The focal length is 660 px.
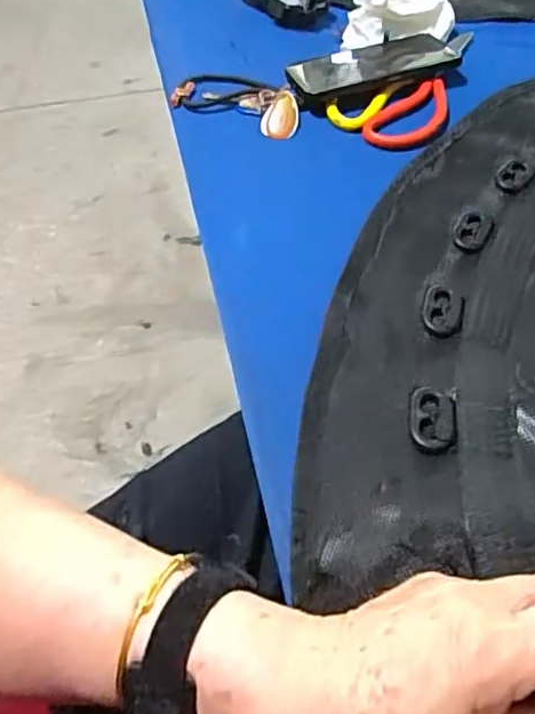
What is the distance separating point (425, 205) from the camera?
1.635 ft

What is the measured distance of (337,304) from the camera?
17.80 inches

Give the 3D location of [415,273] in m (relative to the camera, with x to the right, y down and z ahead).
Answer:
(0.106, -0.062, 0.467)

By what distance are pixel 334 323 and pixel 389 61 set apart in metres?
0.355

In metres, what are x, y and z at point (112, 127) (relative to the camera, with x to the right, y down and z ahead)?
(-0.391, -0.580, 1.606)

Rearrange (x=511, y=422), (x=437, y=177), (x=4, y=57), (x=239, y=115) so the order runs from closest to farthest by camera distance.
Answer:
(x=511, y=422)
(x=437, y=177)
(x=239, y=115)
(x=4, y=57)

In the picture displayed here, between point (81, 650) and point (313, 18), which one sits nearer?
point (81, 650)

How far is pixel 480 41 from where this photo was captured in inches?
24.78

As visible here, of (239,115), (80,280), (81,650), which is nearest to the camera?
(81,650)

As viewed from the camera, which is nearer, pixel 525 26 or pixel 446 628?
pixel 446 628

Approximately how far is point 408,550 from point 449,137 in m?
0.346

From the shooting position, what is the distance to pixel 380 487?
395 mm

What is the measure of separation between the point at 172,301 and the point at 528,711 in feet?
3.561

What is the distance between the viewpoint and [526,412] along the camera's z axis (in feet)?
1.347

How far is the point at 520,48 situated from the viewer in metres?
0.631

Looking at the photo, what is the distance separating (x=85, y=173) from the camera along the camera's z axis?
1543 millimetres

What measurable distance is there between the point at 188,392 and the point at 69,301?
327 mm

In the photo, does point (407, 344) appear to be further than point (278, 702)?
Yes

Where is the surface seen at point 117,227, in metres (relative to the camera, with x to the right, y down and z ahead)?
(-0.321, -0.290, 1.440)

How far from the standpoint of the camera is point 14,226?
58.38 inches

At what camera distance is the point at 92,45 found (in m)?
1.806

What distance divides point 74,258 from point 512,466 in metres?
1.191

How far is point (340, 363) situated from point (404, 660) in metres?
0.171
